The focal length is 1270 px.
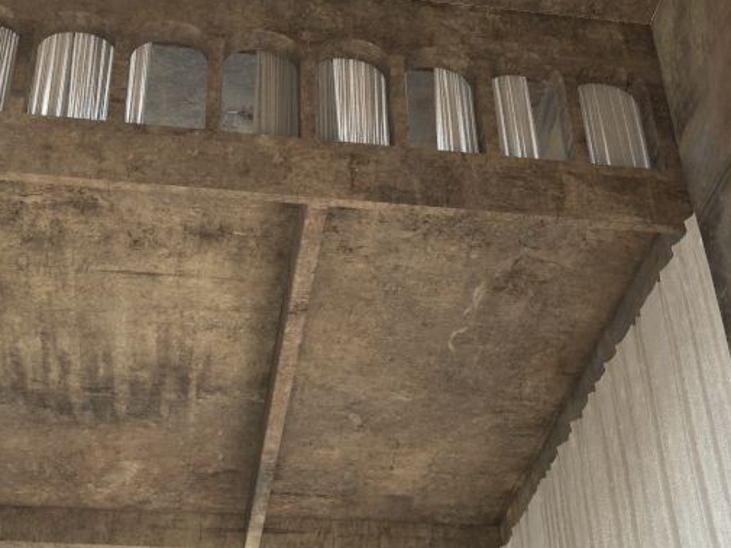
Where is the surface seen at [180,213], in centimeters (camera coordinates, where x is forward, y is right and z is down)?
(1235, -179, -58)

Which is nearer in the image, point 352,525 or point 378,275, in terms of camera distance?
point 378,275

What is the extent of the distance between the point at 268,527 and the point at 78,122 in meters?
7.69

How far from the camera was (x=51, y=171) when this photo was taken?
436 inches

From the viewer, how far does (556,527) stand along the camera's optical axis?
1464 centimetres

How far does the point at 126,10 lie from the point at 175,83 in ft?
14.4

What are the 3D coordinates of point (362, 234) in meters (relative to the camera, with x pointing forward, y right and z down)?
(12.70, -0.03, -0.38)

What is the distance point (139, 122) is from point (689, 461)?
5916 millimetres

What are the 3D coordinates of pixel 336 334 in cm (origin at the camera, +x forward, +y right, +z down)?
(1403, -32, 68)

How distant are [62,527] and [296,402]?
4102mm

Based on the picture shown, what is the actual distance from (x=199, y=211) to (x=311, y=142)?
1.39 meters

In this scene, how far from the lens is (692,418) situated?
11207 millimetres

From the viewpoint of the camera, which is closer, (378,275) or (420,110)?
(378,275)

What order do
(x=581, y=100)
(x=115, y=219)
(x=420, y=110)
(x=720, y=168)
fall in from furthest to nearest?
(x=420, y=110) → (x=581, y=100) → (x=115, y=219) → (x=720, y=168)

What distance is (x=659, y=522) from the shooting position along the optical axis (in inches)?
458

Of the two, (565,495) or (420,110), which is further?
(420,110)

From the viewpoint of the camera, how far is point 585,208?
11.8 metres

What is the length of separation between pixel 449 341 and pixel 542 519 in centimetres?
275

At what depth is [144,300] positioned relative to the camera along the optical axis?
1342cm

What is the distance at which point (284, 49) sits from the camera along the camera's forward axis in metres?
12.7

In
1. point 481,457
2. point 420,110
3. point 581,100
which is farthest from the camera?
point 420,110

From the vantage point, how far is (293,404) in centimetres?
1514

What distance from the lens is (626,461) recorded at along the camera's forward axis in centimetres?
1272
